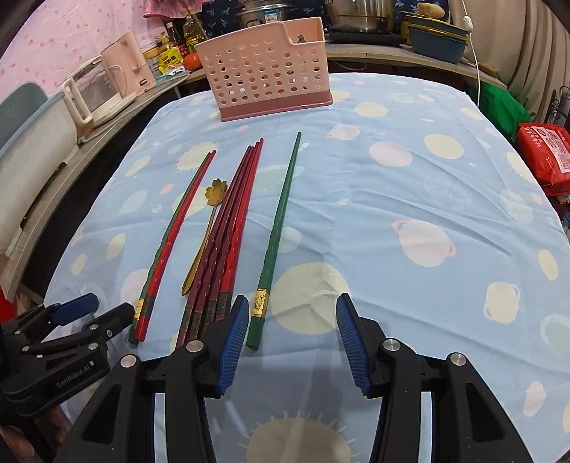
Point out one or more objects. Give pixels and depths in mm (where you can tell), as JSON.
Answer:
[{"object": "gold flower spoon", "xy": [216, 193], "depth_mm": 222}, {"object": "pink perforated utensil holder", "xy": [267, 81], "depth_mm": 292}, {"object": "white kettle", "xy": [91, 92]}, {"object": "red bag", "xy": [550, 149]}, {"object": "pink jug", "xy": [131, 62]}, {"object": "single green chopstick", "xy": [279, 231], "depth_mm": 182}]

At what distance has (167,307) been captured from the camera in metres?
0.16

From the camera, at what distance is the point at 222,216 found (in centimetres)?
20.5

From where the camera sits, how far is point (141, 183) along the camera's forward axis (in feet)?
0.95

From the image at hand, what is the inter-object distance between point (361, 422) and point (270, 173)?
22.4cm

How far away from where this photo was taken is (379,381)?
0.06 meters

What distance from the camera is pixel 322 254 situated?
165 mm

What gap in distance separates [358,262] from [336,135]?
0.17 metres

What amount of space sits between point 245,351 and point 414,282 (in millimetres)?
120

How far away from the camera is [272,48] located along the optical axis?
0.826ft

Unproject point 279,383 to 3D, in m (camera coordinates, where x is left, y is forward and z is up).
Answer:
(0.004, 0.116, -0.089)

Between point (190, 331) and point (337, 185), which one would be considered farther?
point (337, 185)

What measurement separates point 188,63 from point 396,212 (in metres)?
0.92

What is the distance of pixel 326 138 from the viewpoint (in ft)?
0.84

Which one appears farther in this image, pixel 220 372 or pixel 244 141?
pixel 244 141

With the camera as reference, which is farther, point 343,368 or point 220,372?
point 343,368

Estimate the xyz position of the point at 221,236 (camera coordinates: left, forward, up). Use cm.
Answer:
(5.3, 19.0, -0.4)

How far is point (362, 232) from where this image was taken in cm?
16.9
